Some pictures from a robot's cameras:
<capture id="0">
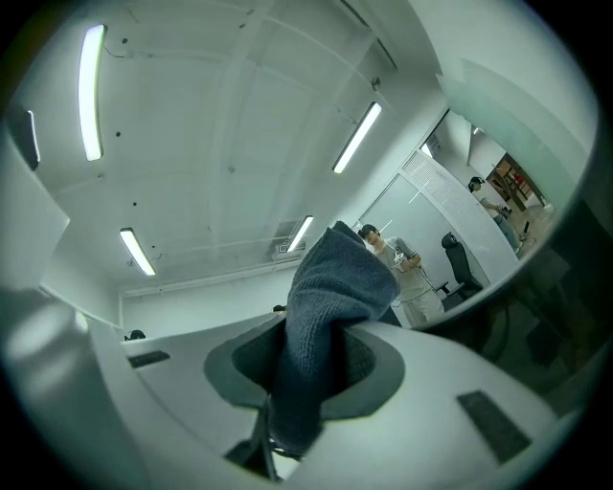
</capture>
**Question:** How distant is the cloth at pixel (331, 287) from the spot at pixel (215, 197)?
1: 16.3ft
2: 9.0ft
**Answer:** 2

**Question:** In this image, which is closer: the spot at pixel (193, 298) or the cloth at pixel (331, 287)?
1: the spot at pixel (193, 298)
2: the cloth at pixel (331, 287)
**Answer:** 2

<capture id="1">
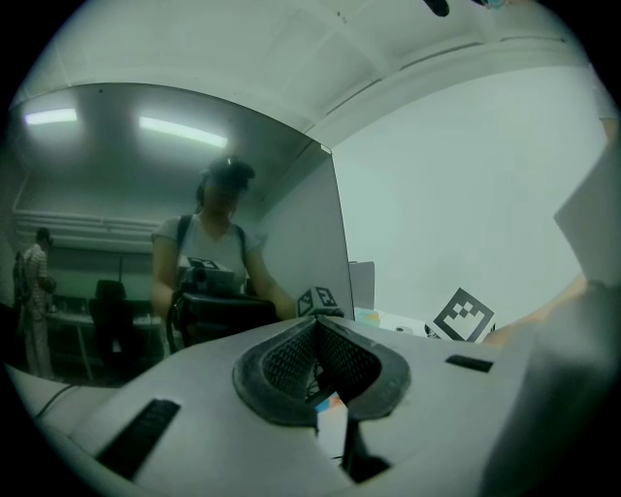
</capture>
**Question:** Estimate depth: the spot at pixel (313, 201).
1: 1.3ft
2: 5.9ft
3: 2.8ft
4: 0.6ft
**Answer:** 4

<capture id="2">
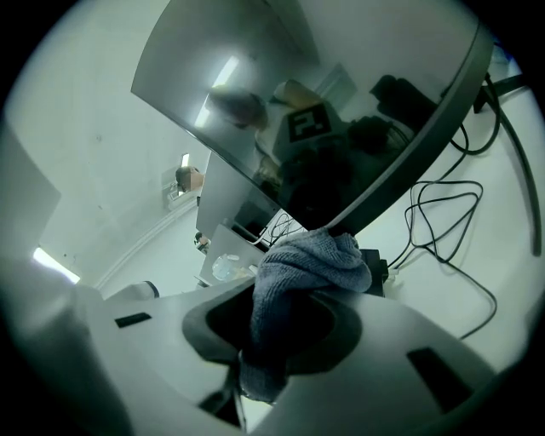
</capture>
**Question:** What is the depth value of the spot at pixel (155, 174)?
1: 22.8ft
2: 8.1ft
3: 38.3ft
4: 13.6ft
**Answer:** 2

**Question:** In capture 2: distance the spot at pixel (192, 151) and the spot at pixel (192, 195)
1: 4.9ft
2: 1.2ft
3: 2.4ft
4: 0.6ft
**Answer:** 1

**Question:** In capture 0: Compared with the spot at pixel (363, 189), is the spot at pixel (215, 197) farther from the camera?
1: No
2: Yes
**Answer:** 1

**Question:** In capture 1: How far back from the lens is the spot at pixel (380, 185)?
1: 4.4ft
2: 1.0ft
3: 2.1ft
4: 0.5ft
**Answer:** 1

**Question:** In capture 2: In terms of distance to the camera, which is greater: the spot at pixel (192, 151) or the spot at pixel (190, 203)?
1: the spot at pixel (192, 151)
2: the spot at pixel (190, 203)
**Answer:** 2

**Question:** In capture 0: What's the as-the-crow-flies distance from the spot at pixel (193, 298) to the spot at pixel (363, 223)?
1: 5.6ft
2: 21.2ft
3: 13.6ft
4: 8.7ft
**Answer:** 3

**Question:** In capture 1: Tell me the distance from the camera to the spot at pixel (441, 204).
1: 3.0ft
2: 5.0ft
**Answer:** 1

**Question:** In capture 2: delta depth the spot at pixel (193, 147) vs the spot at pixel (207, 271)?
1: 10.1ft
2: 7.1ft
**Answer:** 2

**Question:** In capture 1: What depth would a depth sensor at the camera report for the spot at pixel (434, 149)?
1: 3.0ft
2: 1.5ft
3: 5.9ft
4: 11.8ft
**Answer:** 1

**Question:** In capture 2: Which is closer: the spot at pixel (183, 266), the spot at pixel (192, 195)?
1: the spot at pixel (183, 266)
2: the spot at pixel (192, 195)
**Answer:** 1

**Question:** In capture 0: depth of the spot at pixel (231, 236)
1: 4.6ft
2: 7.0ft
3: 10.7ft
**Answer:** 3

